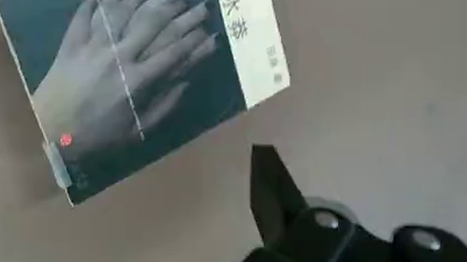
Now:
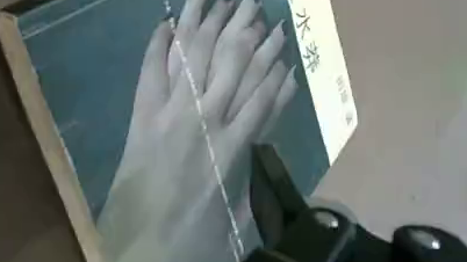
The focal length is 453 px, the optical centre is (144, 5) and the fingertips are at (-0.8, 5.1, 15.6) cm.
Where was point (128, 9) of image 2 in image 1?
out of view
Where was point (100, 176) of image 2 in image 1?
[37, 73]
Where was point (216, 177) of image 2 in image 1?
[125, 92]
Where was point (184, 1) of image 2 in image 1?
out of view
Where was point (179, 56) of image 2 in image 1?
[101, 16]
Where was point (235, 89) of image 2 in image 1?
[149, 42]
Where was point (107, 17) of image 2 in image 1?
out of view
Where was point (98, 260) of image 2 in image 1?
[38, 119]
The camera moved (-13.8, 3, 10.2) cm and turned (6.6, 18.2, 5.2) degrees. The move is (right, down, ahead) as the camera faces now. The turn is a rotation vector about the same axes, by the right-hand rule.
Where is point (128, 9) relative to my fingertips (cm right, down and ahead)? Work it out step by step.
Match in image 1: out of view, so can't triangulate
Depth ≈ 16.6 cm
Right of the camera = (x - centre x) × depth / focal length = (128 - 144) × 16.6 / 453 = -0.6 cm
Down from the camera = (y - centre y) × depth / focal length = (9 - 5) × 16.6 / 453 = 0.1 cm
From the fingertips = (right, down, depth) - fingertips = (-0.6, 0.1, 16.6) - (-0.8, 5.1, 15.6) = (0.2, -5.0, 1.0) cm
Between the fingers? no
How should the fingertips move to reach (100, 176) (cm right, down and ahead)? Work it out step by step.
Match in image 1: (37, 73)
Lens distortion: small
With the camera's turn undone = (37, 73) rotated by (-6.6, -18.2, -5.2) degrees = (-128, 160)
Parallax in x = -128 - 100 = -228 px
Pixels from centre = -128 - 144 = -272 px
Depth = (focal length × move right - pixels from centre × move ahead) / parallax = (453 × (-13.8) - (-272) × 10.2) / (-228) = (-6251.4 - (-2774.4)) / (-228) = -3477 / (-228) = 15.2 cm
Right of the camera = (x - centre x) × depth / focal length = (100 - 144) × 15.2 / 453 = -1.5 cm
Down from the camera = (y - centre y) × depth / focal length = (176 - 5) × 15.2 / 453 = 5.7 cm
From the fingertips = (right, down, depth) - fingertips = (-1.5, 5.7, 15.2) - (-0.8, 5.1, 15.6) = (-0.7, 0.6, -0.4) cm
Between the fingers? yes
